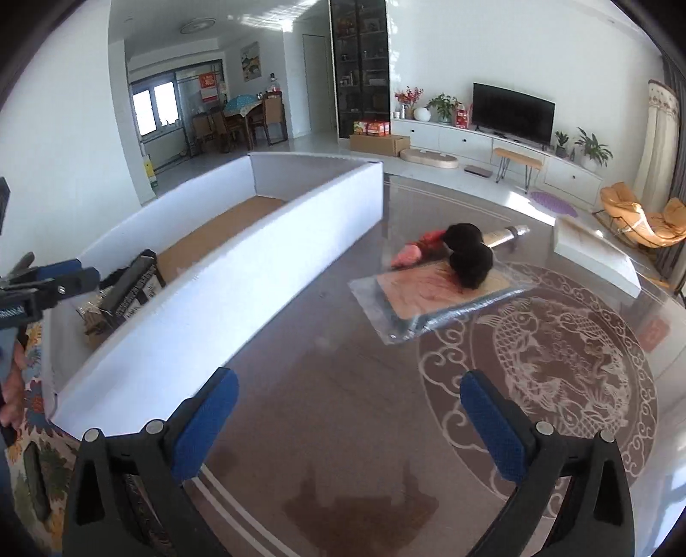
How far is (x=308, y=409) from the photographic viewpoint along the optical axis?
0.19m

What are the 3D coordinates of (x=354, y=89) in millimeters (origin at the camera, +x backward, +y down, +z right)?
(-2662, -2651, 86)

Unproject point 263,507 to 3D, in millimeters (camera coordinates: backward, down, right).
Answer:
(-132, 149, -59)

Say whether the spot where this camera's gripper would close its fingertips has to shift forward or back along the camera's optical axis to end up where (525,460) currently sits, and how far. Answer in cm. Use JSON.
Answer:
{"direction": "back", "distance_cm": 7.7}

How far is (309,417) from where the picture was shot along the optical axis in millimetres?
187

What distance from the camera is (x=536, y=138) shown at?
182.2cm

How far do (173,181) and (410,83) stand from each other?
3418 mm

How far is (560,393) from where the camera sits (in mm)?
173

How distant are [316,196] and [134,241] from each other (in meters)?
0.34

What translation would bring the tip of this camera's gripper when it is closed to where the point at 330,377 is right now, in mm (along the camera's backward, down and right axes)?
(-83, 33, -16)

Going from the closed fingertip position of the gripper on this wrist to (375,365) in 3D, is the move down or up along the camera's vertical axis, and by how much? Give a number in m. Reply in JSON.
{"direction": "down", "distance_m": 0.024}

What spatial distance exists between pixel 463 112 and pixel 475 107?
169 millimetres

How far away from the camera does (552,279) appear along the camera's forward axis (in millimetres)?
287

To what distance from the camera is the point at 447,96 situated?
2173 millimetres

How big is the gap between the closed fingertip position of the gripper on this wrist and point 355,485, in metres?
0.10

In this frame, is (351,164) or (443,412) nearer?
(443,412)

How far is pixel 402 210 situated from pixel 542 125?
2728 mm

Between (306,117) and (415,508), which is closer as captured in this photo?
(415,508)

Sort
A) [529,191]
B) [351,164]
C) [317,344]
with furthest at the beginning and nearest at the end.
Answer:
[529,191]
[351,164]
[317,344]

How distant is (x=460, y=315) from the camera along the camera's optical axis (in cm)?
25.4

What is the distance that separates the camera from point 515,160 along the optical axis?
184.1cm

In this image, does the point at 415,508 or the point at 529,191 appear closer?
the point at 415,508

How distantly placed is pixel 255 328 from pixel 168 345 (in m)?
0.10

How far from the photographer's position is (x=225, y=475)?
0.485ft

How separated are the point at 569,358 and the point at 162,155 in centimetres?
598.4

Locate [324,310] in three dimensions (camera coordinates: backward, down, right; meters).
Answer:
(-0.269, 0.017, -0.024)

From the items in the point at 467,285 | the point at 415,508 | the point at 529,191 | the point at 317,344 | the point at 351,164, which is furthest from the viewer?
the point at 529,191
